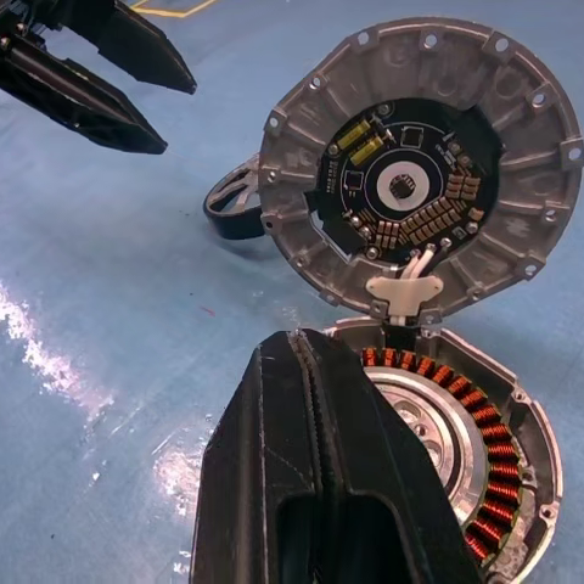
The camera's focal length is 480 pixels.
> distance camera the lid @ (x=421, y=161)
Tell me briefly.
The distance between the lens and the lid @ (x=421, y=161) is 13.6 cm.
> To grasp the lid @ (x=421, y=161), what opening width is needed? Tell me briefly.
The width across the lid @ (x=421, y=161) works out to 8.6 cm.
